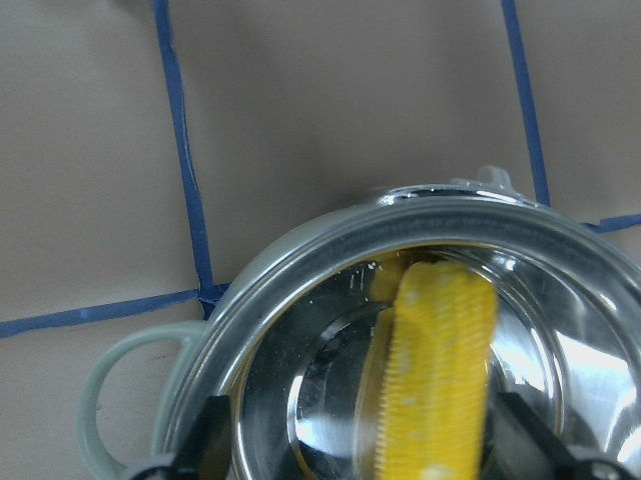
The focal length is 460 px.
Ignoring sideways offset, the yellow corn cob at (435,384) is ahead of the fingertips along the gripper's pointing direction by 2.7 inches.
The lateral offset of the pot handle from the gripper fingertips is 3.9 inches to the left.
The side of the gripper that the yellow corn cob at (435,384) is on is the right.
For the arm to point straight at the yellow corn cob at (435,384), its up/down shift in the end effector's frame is 0.8 inches down.
